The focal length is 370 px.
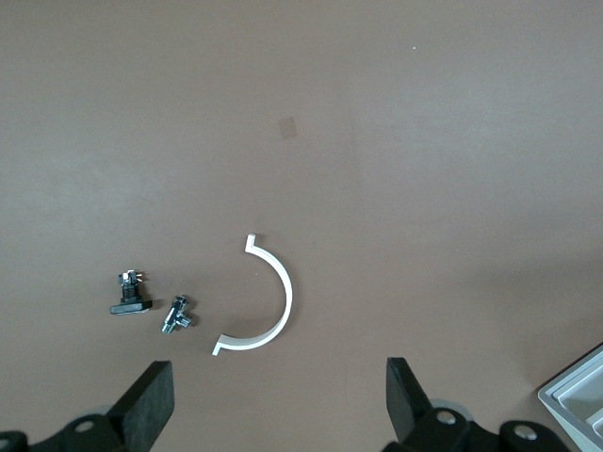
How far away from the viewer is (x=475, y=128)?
53.0cm

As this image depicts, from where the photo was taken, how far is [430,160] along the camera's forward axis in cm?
53.6

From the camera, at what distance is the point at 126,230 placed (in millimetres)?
557

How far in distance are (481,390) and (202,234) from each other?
0.50 m

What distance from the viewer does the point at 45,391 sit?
58.5 centimetres

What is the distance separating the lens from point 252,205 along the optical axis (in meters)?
0.55

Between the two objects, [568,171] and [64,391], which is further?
[64,391]

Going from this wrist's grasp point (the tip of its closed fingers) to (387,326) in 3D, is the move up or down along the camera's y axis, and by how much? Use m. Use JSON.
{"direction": "down", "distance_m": 0.086}

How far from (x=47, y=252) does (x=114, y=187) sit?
150mm

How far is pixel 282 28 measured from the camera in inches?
20.58

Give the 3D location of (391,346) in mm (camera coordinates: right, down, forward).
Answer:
(135, 180, 565)

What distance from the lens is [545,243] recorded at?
543 millimetres

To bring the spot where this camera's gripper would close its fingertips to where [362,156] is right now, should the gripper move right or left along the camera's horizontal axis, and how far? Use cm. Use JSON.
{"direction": "right", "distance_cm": 9.5}

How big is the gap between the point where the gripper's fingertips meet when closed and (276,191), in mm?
401

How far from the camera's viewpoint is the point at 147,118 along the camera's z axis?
540 mm

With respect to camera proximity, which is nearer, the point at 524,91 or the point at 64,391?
the point at 524,91

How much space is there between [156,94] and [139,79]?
33 mm

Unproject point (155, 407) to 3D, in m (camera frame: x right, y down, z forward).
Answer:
(-0.055, 0.065, 0.133)

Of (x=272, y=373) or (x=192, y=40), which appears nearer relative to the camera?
(x=192, y=40)

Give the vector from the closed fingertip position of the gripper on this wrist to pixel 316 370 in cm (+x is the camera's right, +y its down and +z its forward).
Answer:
(2.9, 15.8, 40.7)

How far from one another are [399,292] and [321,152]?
0.24 meters

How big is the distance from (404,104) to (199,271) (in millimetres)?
395

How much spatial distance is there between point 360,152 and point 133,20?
1.255ft

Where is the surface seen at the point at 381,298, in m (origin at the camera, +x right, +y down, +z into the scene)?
(0.117, 0.104, 0.558)

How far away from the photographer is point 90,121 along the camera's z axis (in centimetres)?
54.2
